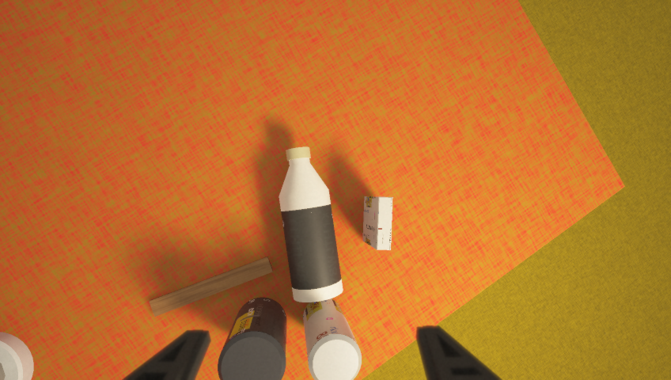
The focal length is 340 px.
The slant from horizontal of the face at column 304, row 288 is 33 degrees.
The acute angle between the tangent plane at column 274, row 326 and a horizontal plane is 90 degrees.
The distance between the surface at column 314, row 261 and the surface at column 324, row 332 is 3 inches.
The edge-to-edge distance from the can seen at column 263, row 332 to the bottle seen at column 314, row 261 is 1 inch.
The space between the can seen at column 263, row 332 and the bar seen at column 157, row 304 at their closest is 1 inch.
